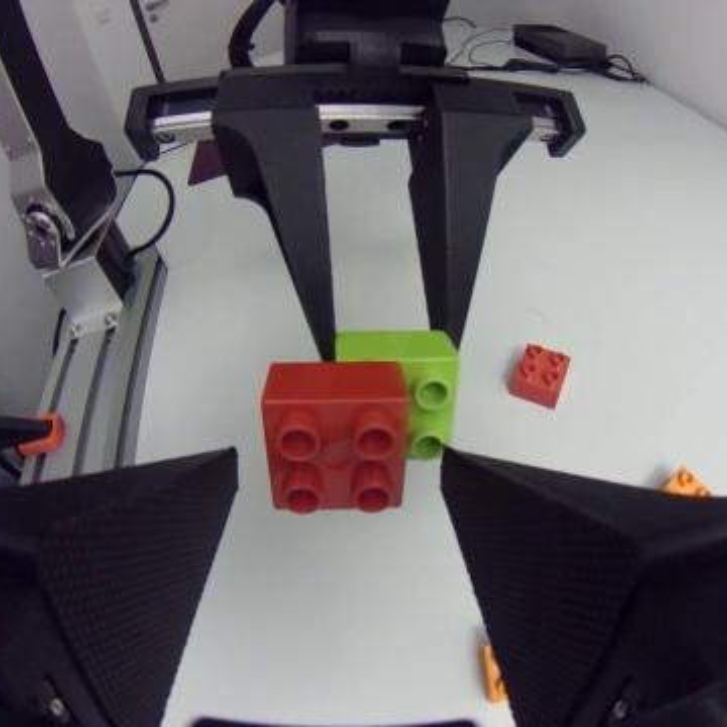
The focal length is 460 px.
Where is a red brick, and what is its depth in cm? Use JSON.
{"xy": [332, 437], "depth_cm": 9.8}
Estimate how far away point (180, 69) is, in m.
2.25
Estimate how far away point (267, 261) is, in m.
0.43
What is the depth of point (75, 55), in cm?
183.8
